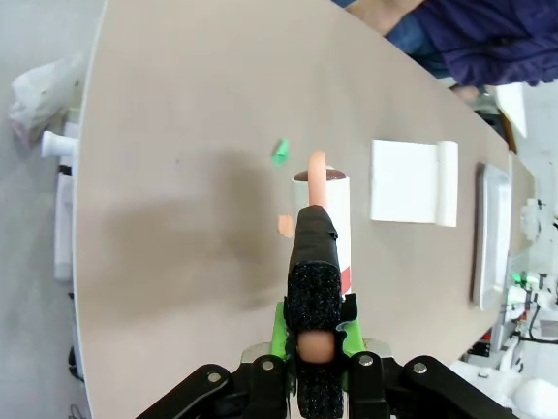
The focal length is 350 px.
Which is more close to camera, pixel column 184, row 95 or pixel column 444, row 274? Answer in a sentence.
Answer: Pixel column 184, row 95 is nearer.
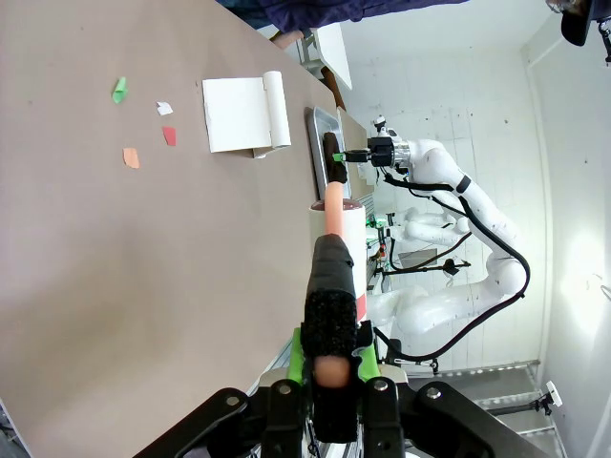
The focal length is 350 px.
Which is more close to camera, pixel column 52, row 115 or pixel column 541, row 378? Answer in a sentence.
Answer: Pixel column 52, row 115 is nearer.
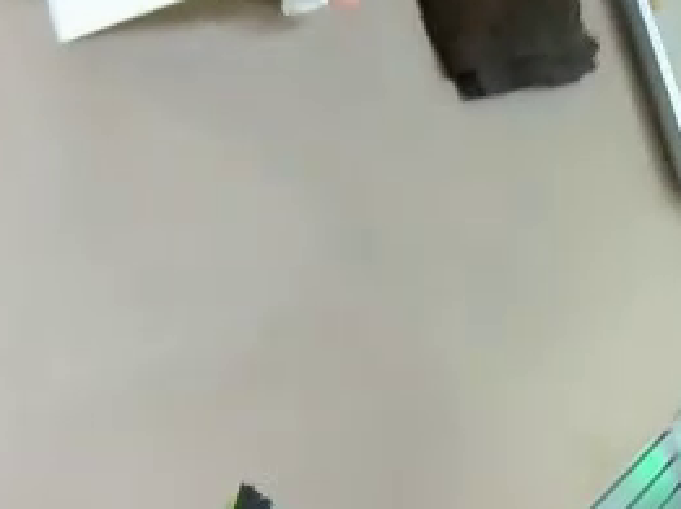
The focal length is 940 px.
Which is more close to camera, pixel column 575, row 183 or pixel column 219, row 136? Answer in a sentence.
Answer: Pixel column 219, row 136 is nearer.
